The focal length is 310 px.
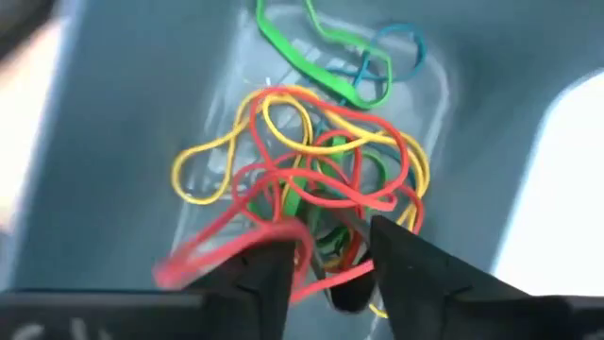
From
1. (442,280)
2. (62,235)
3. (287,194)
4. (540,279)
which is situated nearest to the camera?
(442,280)

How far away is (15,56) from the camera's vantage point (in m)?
0.142

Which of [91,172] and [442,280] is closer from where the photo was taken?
[442,280]

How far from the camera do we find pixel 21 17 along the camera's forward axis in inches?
5.16

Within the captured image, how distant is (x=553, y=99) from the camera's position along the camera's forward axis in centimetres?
10.2

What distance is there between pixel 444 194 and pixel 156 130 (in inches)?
5.04

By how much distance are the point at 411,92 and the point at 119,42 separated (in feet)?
0.395

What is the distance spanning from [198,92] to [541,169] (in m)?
0.173

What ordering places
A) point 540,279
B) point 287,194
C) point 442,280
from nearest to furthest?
point 442,280
point 287,194
point 540,279

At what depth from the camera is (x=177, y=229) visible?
14.4cm

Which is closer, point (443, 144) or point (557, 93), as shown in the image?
point (557, 93)

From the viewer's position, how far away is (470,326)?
0.158 feet

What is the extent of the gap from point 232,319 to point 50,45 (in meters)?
0.172

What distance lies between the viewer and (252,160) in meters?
0.145

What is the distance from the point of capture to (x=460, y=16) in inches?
4.91

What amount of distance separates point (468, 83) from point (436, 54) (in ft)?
0.067

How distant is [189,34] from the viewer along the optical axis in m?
0.115

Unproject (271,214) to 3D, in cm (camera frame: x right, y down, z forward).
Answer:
(-1.5, 1.9, 13.8)

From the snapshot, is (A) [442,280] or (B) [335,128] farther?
(B) [335,128]

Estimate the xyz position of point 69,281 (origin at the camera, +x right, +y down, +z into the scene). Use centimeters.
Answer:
(-7.2, 3.3, 9.3)

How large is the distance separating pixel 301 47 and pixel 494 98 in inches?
3.44

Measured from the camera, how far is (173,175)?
13.3 cm

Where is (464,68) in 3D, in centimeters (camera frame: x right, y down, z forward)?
(7.5, -4.9, 14.2)
